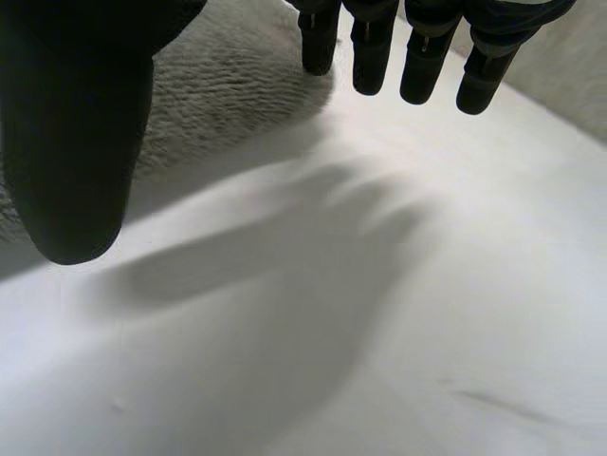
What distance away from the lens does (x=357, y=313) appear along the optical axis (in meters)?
0.15

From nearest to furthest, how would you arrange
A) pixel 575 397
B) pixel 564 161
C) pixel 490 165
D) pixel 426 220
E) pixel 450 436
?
pixel 450 436, pixel 575 397, pixel 426 220, pixel 490 165, pixel 564 161

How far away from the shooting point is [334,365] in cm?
13.4

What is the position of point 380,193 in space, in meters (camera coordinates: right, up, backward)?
(0.047, 0.018, -0.219)

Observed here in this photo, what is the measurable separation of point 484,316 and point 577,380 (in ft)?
0.15

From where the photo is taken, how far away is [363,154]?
0.801ft

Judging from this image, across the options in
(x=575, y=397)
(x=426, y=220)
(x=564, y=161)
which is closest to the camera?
(x=575, y=397)

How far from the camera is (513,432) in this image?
13.7 cm

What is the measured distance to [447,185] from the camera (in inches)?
9.90

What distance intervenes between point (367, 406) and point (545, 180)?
289 mm

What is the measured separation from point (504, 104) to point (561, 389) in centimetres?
39.5

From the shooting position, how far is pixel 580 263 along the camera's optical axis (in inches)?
9.38

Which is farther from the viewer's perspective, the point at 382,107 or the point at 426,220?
the point at 382,107

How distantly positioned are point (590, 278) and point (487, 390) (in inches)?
5.45

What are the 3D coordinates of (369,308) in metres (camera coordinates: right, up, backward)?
(0.029, -0.035, -0.156)

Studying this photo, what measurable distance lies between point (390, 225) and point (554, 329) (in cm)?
9.5

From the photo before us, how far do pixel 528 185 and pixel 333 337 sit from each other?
0.24 m

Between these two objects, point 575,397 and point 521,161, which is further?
point 521,161

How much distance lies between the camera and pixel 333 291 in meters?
0.16

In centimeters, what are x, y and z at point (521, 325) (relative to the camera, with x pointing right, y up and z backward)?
(10.7, -4.8, -17.9)

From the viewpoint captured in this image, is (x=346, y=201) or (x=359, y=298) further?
(x=346, y=201)

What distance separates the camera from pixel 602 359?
18.1cm

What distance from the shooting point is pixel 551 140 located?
0.42 meters
